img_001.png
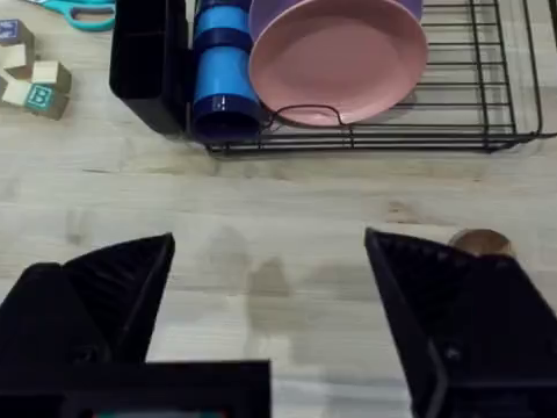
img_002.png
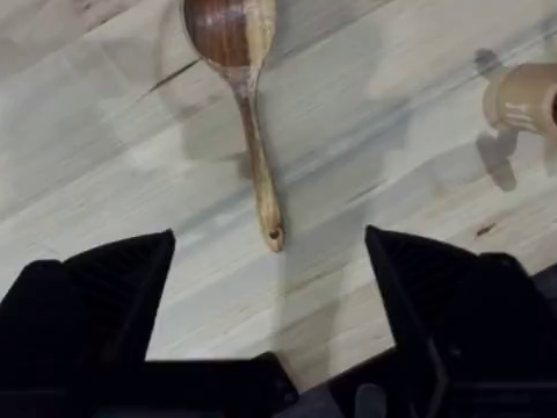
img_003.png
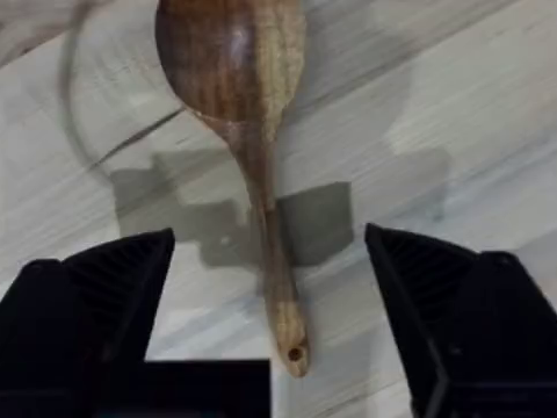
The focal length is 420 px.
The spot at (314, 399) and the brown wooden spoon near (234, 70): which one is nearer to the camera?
brown wooden spoon near (234, 70)
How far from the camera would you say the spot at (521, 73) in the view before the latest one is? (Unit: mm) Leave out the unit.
362
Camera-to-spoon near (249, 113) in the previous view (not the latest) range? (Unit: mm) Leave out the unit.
350
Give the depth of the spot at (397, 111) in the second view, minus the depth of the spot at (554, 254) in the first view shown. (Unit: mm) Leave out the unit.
-117
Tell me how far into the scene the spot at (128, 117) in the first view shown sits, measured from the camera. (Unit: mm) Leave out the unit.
526
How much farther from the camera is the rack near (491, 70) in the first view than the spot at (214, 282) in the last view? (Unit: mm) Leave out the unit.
291
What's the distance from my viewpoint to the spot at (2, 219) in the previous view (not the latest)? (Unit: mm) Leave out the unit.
356
